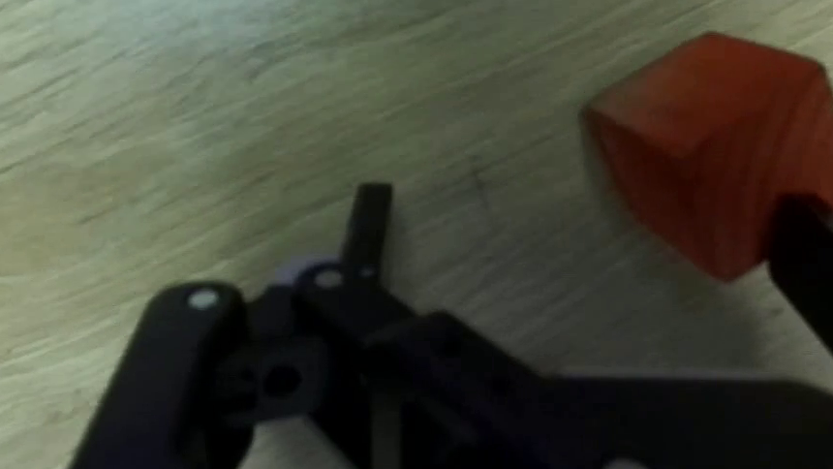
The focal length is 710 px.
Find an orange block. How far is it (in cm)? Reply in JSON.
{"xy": [716, 129], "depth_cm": 14.8}
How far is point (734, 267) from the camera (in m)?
0.158
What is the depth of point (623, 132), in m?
0.169
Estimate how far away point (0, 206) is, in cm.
16.1
